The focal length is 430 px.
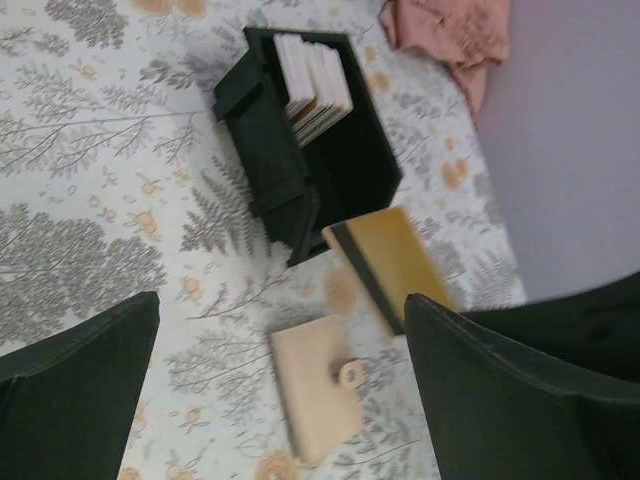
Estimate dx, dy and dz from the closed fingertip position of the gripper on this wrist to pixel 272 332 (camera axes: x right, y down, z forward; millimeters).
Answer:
(-26, 55, 200)

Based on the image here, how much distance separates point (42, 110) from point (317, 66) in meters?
0.203

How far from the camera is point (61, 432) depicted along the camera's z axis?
8.1cm

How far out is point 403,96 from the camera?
0.583 m

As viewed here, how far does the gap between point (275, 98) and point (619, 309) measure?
243mm

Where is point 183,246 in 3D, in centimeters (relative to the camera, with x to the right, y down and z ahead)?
(-10.5, 0.5, 32.4)

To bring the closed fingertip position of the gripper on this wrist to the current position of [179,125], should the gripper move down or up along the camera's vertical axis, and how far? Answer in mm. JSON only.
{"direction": "up", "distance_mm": 115}

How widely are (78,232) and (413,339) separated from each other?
9.36 inches

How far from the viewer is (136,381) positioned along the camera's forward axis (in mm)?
123

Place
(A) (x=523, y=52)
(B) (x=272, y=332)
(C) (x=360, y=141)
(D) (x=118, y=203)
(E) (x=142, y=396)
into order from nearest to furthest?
(E) (x=142, y=396) < (D) (x=118, y=203) < (B) (x=272, y=332) < (C) (x=360, y=141) < (A) (x=523, y=52)

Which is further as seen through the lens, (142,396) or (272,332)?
(272,332)

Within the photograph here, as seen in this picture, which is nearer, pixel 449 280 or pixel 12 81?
pixel 12 81

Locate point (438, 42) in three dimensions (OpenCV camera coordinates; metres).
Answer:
(0.168, -0.281, 0.626)

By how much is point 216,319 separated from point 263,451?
0.108 meters

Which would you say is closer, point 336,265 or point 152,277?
point 152,277

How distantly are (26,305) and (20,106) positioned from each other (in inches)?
5.22

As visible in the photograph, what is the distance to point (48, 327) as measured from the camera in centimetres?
25.1

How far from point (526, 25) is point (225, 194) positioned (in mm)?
587

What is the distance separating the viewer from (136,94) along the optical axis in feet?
1.076

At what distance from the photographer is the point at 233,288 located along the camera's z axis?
13.55 inches

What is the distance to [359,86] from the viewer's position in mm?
391

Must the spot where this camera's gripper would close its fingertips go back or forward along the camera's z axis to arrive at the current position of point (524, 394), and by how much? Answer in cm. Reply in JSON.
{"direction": "back", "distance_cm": 7.2}

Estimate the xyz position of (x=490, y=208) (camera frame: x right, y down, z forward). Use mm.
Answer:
(255, -47, 666)

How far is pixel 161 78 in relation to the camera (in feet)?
1.137

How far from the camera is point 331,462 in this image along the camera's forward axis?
0.366 metres

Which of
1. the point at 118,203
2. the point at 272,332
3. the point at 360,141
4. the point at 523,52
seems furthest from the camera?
the point at 523,52

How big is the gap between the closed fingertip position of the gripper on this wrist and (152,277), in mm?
188
